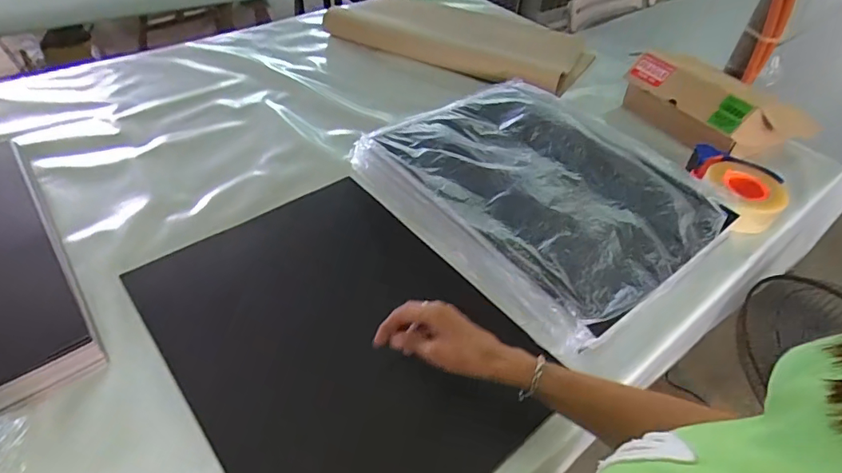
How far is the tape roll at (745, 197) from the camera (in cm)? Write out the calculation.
Endpoints: (703, 180), (779, 180)
Real span ≈ 13.0 cm
Apparent span = 779 − 703 = 76 px
Focal length ≈ 490 px
Distance = focal length × real span ÷ apparent span = 490 × 13.0 ÷ 76 = 83.8 cm
